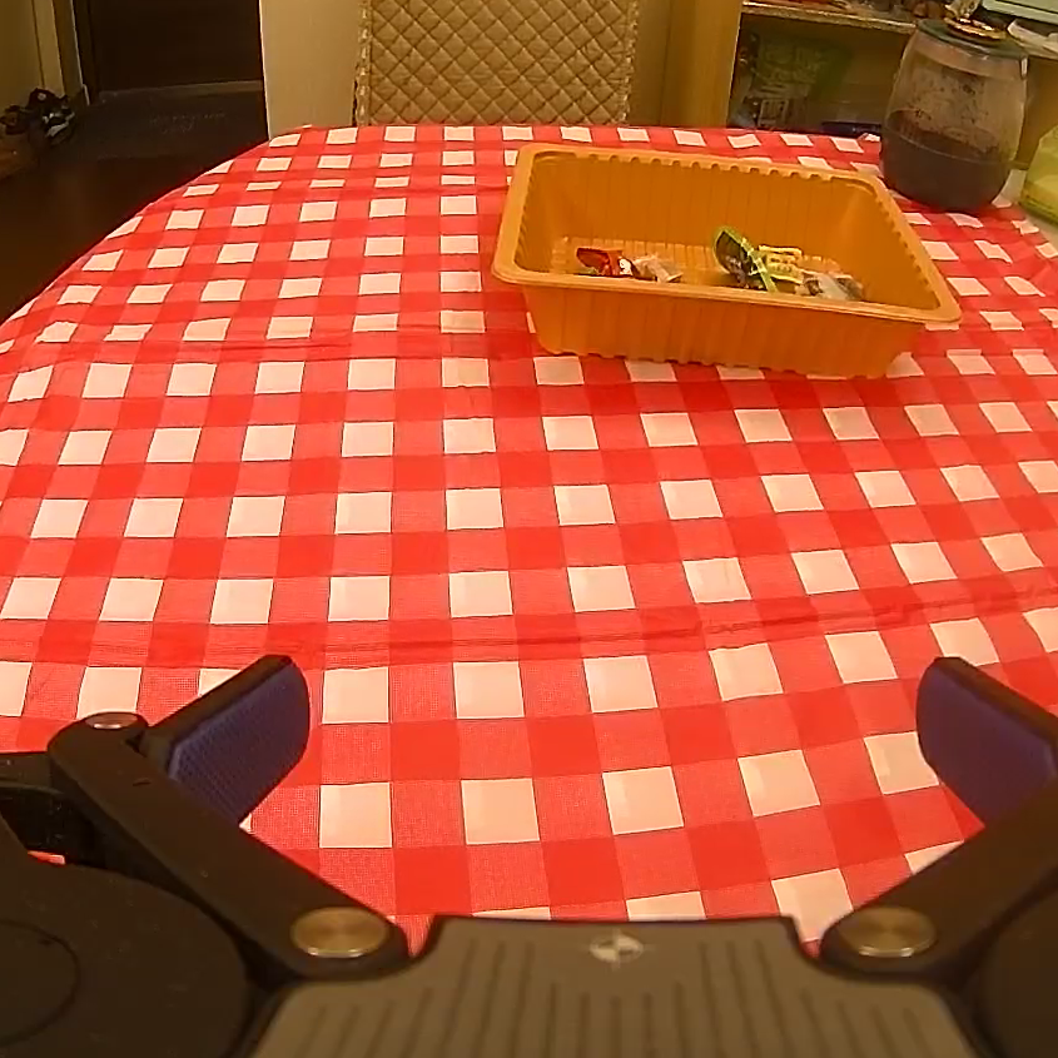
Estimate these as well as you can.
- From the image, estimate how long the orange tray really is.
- About 11 inches.
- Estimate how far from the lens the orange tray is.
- About 22 inches.
